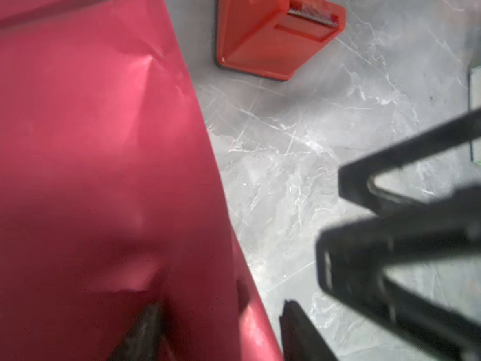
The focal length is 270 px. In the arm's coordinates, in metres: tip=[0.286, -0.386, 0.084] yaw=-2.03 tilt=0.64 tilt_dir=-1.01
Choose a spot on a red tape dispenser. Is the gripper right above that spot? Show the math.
Red tape dispenser: at (277, 20)
Where the gripper would land: (176, 260)
Error right in the image ≈ 0.035 m
Error up in the image ≈ 0.115 m
Image right, in the arm's axes = (cos(yaw), sin(yaw)) = (cos(-2.03), sin(-2.03)) = (-0.443, -0.896)
Image up, in the arm's axes = (-sin(yaw), cos(yaw)) = (0.896, -0.443)
Move = error right · image right + error up · image up = 0.035 · (-0.443, -0.896) + 0.115 · (0.896, -0.443) = (0.088, -0.082) m
Target = tip + move = (0.286, -0.386) + (0.088, -0.082) = (0.374, -0.468) m
Distance to move = √(0.088² + (-0.082)²) = 0.120 m
Lined up (within 0.02 m)? 0.120 ≥ 0.02, so no
